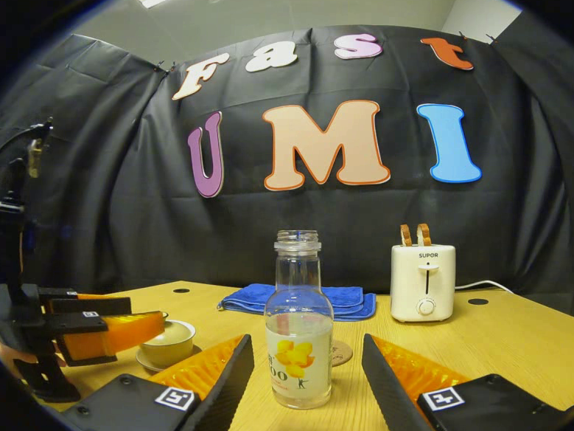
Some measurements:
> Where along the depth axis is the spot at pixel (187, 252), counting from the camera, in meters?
approx. 0.815 m
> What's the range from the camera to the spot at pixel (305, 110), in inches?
approx. 27.0 in
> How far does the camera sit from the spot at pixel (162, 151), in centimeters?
approx. 89.8 cm
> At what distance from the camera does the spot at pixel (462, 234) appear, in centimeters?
approx. 50.8 cm
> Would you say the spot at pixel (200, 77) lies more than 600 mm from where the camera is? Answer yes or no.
yes
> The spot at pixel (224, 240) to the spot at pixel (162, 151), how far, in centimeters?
approx. 56.2 cm
